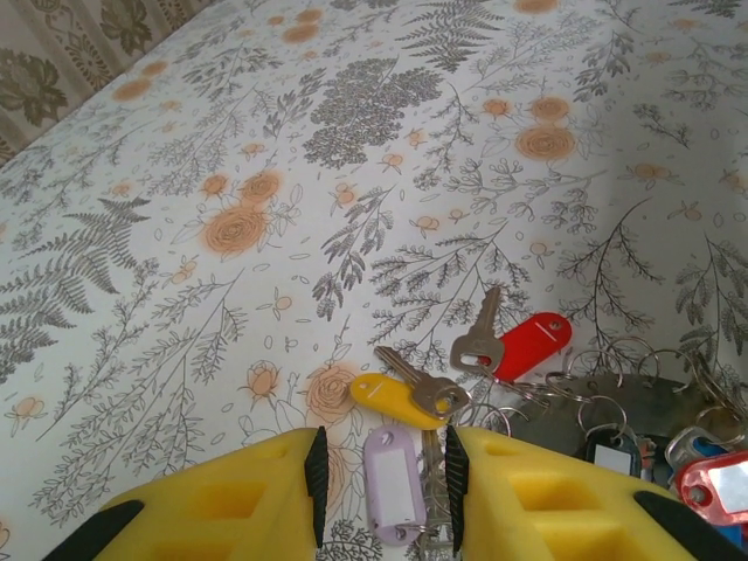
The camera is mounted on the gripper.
Input: Scanning the photo from top to bottom, do you reach the red tag @ (532, 343) after the pale lilac tag @ (393, 479)?
Output: No.
Input: Would an arrow drawn from the gripper pointing away from the red tag @ (532, 343) aim to the right or left?
Output: Left.
Input: From the camera's view, which side of the red tag @ (532, 343) should you push, right or left, to slide it away from the pale lilac tag @ (393, 479)?
Output: Left.
